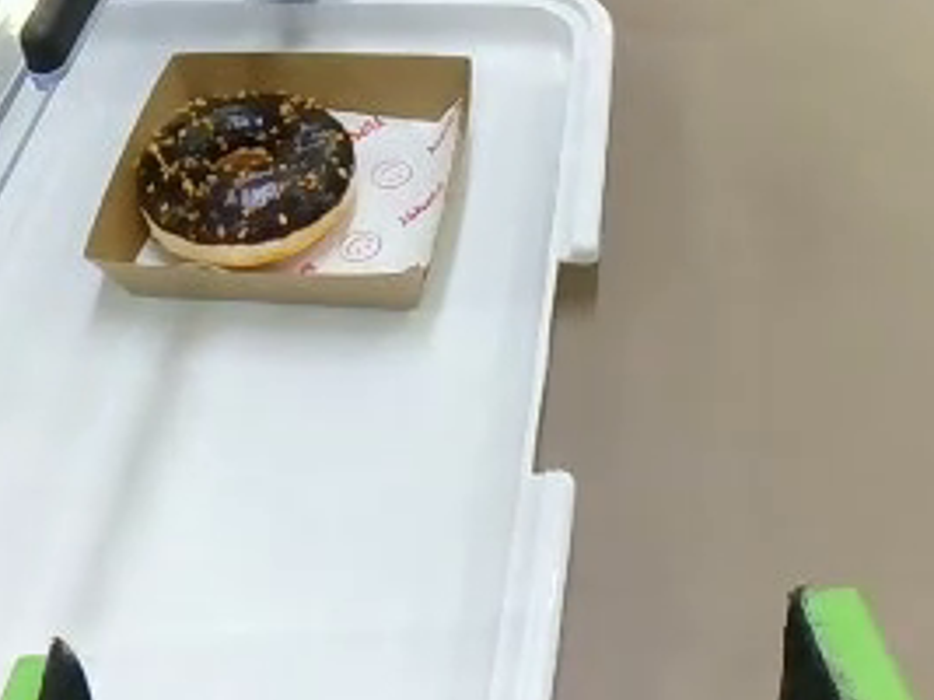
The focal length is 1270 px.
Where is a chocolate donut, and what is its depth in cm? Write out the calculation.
Position in the image: (250, 173)
Edges: (138, 180), (351, 180)
Size in pixels = 351 − 138 = 213 px
Physical size ≈ 9.0 cm
Distance from the camera = focal length × physical size ÷ size in pixels = 1270 × 9.0 ÷ 213 = 53.7 cm
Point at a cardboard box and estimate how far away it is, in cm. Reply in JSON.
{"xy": [400, 85], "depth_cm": 56.3}
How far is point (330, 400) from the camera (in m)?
0.476
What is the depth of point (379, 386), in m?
0.475
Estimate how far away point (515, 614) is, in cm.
38.3
